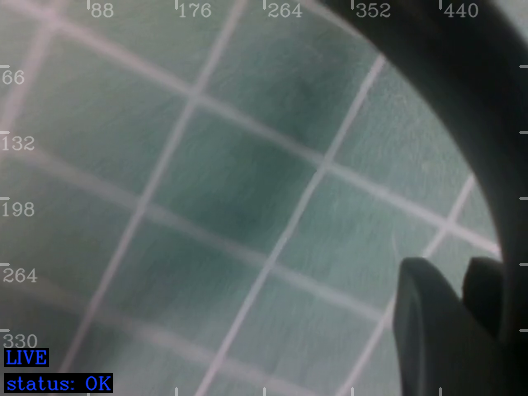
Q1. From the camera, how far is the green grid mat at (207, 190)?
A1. roughly 0.153 m

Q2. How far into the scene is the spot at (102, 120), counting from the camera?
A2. roughly 0.145 m

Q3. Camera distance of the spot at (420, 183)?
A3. roughly 0.153 m

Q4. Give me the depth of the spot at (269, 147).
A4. roughly 0.151 m

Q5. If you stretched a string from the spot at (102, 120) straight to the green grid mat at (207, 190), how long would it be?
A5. roughly 0.037 m

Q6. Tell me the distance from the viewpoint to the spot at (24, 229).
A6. roughly 0.152 m

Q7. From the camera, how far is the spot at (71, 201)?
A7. roughly 0.151 m

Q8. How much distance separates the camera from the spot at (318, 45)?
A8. roughly 0.144 m

